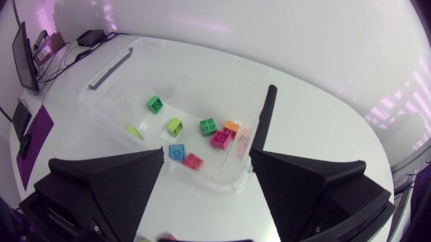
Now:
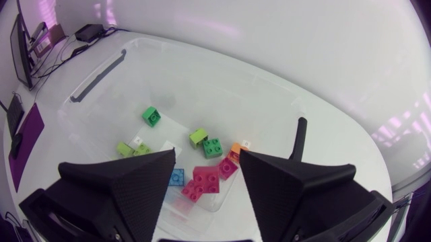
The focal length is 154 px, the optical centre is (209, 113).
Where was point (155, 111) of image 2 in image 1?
[157, 99]
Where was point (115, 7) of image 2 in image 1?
[115, 12]
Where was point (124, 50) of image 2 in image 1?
[131, 48]
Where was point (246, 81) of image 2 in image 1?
[228, 65]
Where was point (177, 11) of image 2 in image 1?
[172, 13]
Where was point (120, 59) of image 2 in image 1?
[128, 56]
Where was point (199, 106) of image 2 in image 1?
[194, 91]
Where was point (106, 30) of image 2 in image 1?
[107, 35]
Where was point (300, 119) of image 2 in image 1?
[270, 86]
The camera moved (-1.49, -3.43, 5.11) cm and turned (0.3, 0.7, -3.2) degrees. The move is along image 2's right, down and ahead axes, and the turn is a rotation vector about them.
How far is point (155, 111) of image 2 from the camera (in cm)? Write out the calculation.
Same point in image 1: (157, 99)
Lens distortion: small
Corrected for the turn = (157, 99) rotated by (-0.3, -0.7, 3.2) degrees = (156, 97)
Shift in y = 97 - 111 = -14 px
Pixels from centre = 97 - 113 = -16 px
Depth = (focal length * move down - pixels from centre * move ahead) / shift = (154 * (-3.43) - (-16) * 5.11) / (-14) = (-528.22 - (-81.76)) / (-14) = -446.46 / (-14) = 31.9 cm
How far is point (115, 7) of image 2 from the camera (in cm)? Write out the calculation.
Same point in image 1: (115, 12)
Lens distortion: too large to triangulate
Depth by eye ≈ 51.2 cm
